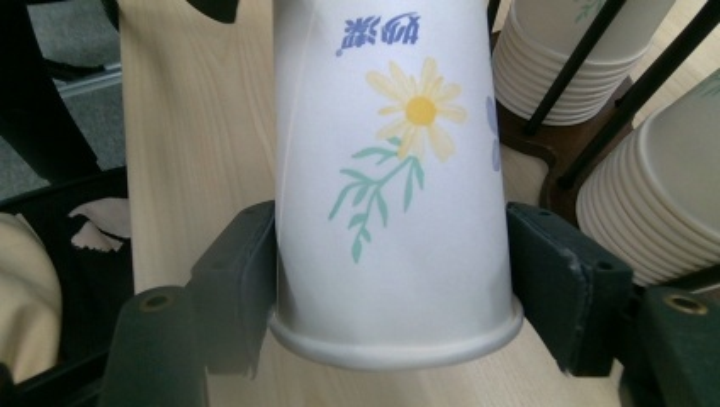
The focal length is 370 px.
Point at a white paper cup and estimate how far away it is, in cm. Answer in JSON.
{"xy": [396, 301], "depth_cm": 5.9}
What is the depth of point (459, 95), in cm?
6.4
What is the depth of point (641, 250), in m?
0.154
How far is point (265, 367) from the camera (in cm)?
16.9
